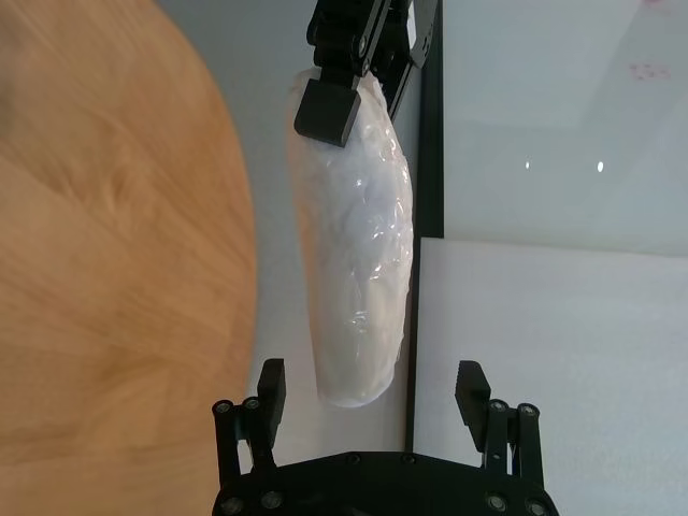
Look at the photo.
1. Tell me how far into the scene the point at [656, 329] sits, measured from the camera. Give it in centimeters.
66.2
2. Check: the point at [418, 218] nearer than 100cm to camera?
yep
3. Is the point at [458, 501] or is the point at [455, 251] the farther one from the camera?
point at [455, 251]
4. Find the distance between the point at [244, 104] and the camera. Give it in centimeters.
99.4
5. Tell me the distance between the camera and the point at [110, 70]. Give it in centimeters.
29.1
